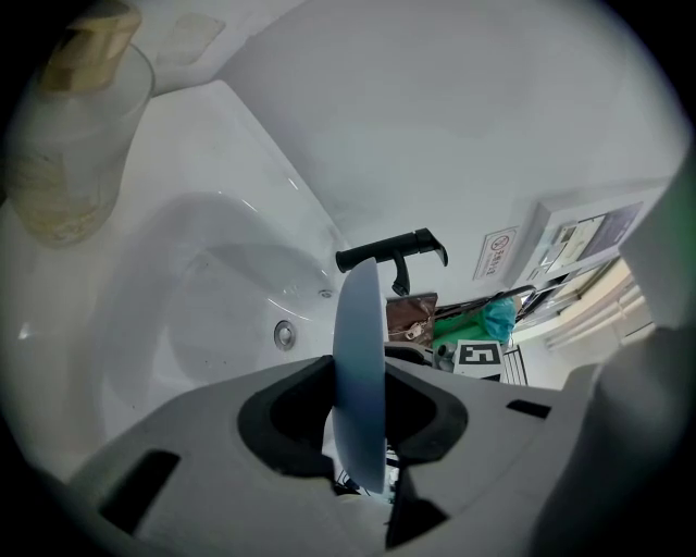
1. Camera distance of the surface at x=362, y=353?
9.0 cm
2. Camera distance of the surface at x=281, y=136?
20.3 cm
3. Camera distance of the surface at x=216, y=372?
16.2 cm
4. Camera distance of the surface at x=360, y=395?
8.2 cm
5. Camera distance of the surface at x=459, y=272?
52.1 cm
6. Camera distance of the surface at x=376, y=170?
26.4 cm
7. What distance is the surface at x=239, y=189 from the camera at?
14.6 cm
